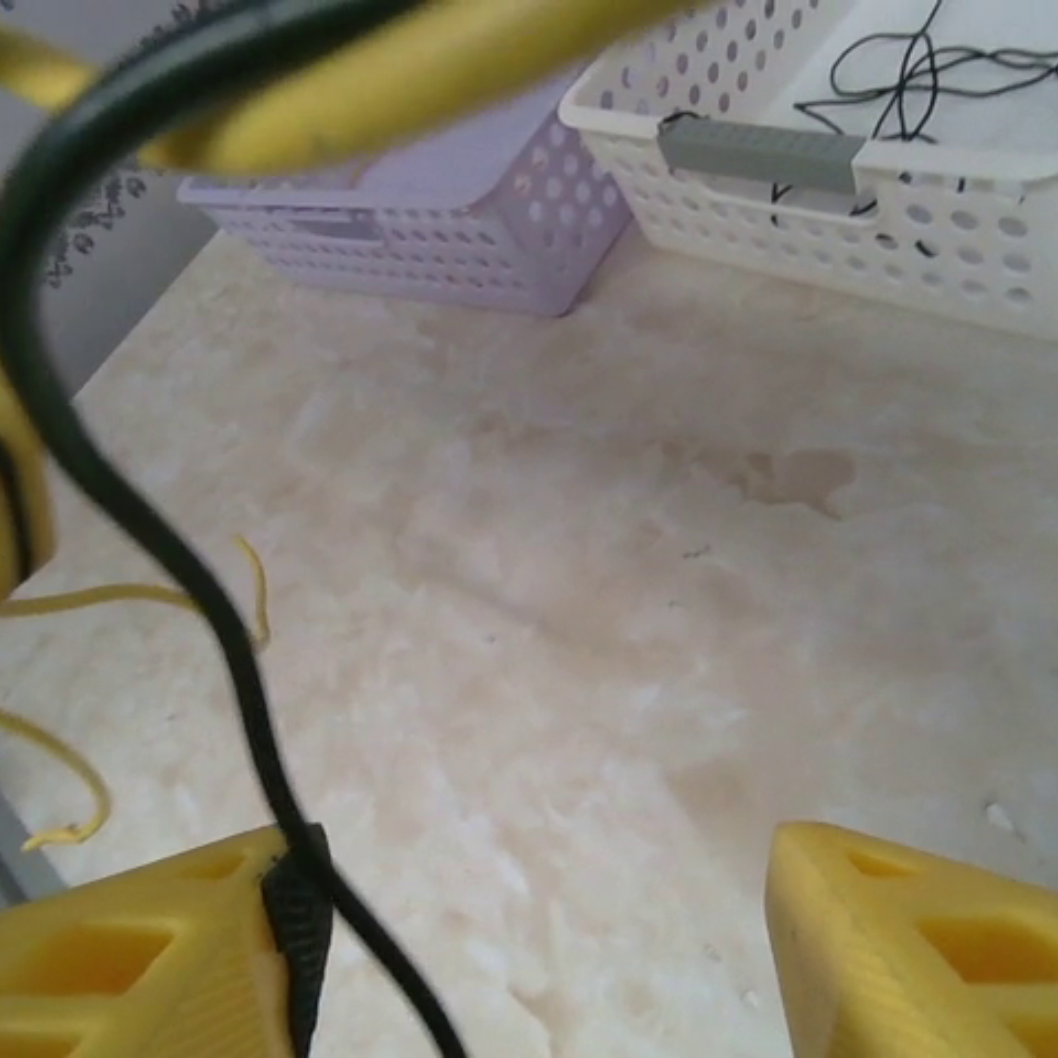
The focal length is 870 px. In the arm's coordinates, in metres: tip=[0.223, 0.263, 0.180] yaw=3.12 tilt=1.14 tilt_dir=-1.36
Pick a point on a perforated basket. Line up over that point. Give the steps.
Perforated basket: at (494, 214)
Going straight down, the gripper lands at: (846, 1039)
Gap right in the picture ≈ -0.066 m
Gap up in the picture ≈ 0.290 m
Picture right, in the arm's axes = (cos(yaw), sin(yaw)) = (cos(3.12), sin(3.12)) = (-1.000, 0.022)
Picture up, in the arm's axes = (-sin(yaw), cos(yaw)) = (-0.022, -1.000)
Move = gap right * picture right + gap up * picture up = -0.066 * (-1.000, 0.022) + 0.290 * (-0.022, -1.000) = (0.060, -0.291) m
Target = tip + move = (0.223, 0.263) + (0.060, -0.291) = (0.283, -0.028) m
Distance to move = sqrt(0.060^2 + (-0.291)^2) = 0.297 m
Lined up before the move (within 0.02 m)? 0.297 >= 0.02, so no
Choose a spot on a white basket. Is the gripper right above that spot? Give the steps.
White basket: at (1006, 230)
Going straight down, the gripper lands at: (846, 1039)
Gap right in the picture ≈ 0.099 m
Gap up in the picture ≈ 0.196 m
Picture right, in the arm's axes = (cos(yaw), sin(yaw)) = (cos(3.12), sin(3.12)) = (-1.000, 0.022)
Picture up, in the arm's axes = (-sin(yaw), cos(yaw)) = (-0.022, -1.000)
Move = gap right * picture right + gap up * picture up = 0.099 * (-1.000, 0.022) + 0.196 * (-0.022, -1.000) = (-0.103, -0.194) m
Target = tip + move = (0.223, 0.263) + (-0.103, -0.194) = (0.120, 0.069) m
Distance to move = sqrt((-0.103)^2 + (-0.194)^2) = 0.220 m
Lined up (within 0.02 m)? 0.220 >= 0.02, so no
